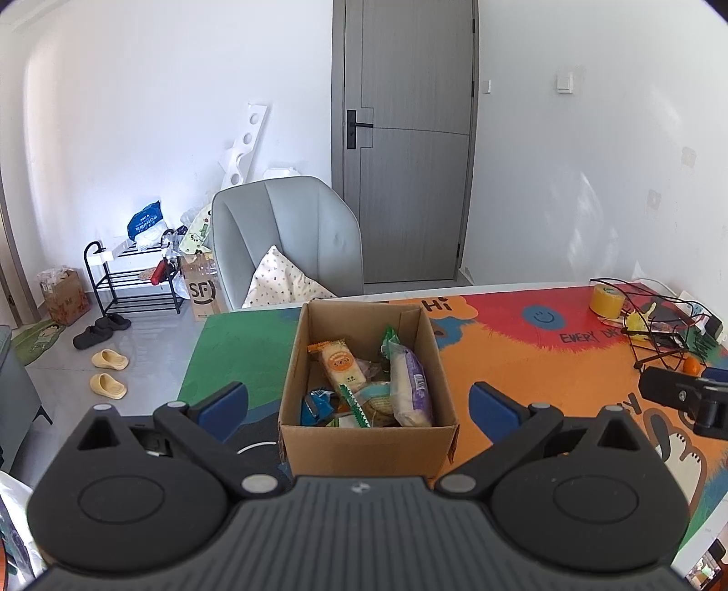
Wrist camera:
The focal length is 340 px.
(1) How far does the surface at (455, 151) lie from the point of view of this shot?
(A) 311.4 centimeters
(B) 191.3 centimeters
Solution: (B)
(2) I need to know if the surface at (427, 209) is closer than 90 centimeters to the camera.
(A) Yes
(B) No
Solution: (B)
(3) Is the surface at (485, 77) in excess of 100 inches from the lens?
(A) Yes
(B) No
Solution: (B)
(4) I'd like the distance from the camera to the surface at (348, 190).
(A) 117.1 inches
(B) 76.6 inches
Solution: (B)
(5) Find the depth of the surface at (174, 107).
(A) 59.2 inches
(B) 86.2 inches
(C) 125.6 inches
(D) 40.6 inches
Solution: (A)
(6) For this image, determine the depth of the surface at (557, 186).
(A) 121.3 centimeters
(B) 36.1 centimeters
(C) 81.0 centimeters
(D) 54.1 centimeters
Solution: (A)
